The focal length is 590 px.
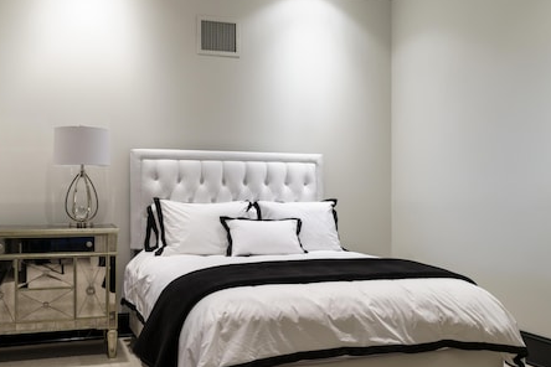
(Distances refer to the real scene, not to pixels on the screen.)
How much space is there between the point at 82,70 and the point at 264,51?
1524 millimetres

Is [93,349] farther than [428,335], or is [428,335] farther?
[93,349]

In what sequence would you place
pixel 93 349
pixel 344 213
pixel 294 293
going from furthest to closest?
pixel 344 213 > pixel 93 349 > pixel 294 293

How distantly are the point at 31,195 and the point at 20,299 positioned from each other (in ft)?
3.01

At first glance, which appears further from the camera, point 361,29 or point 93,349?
point 361,29

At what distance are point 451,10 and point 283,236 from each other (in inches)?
90.2

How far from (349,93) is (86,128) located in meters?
2.42

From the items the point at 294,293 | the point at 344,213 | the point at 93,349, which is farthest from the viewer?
the point at 344,213

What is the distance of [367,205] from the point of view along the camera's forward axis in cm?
542

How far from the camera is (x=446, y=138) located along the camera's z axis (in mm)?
4778

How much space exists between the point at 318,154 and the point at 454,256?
144cm

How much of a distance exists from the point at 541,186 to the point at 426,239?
1.34 metres

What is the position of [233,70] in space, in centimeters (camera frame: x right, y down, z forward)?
(-35, -95, 495)

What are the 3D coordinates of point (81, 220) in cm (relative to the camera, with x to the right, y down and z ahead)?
(-145, 27, 432)

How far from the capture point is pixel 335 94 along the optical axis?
17.4 ft

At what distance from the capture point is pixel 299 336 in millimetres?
2631

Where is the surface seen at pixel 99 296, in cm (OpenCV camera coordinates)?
(-119, 77, 391)

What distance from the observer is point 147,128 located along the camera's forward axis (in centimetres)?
467

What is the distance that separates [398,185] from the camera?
5418 mm

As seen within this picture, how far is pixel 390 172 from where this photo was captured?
18.1 ft

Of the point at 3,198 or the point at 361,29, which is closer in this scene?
the point at 3,198

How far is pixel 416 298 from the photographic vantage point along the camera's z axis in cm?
293

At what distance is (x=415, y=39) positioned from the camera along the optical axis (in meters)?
5.21
